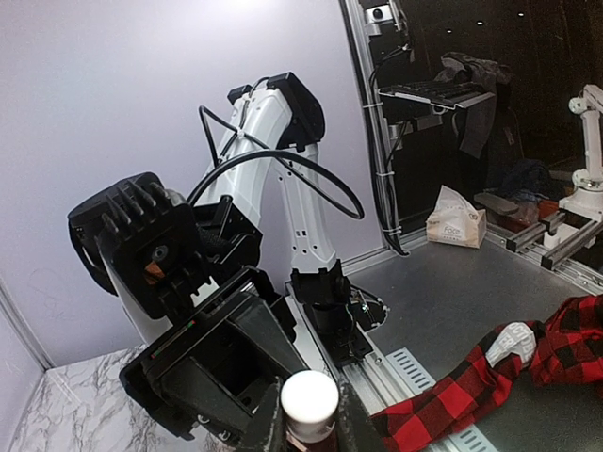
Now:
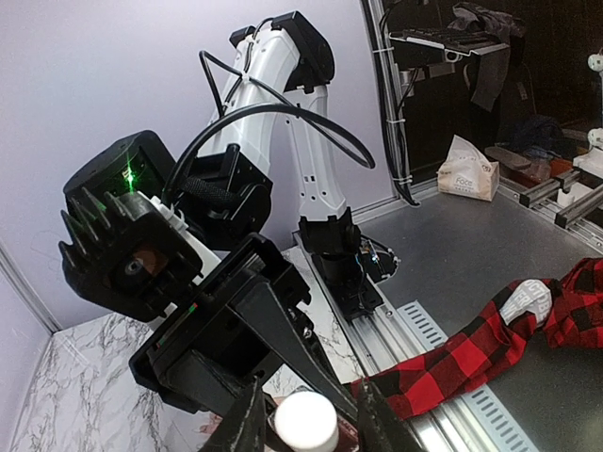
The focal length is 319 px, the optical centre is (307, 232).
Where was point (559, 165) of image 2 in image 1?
[546, 207]
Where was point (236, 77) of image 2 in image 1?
[231, 133]
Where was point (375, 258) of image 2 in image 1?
[365, 307]
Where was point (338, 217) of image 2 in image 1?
[328, 269]
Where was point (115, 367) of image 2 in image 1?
[108, 407]
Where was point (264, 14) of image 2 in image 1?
[260, 74]
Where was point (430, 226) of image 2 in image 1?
[418, 275]
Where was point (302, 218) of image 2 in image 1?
[294, 271]
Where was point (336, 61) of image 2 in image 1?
[327, 120]
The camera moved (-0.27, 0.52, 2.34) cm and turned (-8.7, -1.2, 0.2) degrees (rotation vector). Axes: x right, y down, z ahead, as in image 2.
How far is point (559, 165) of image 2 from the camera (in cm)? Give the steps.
Same point in image 1: (546, 207)
Lens distortion: too large to triangulate
Estimated depth: about 104.7 cm
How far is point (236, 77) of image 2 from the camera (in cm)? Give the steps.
Same point in image 1: (231, 133)
Lens distortion: too large to triangulate
Estimated depth: about 31.2 cm
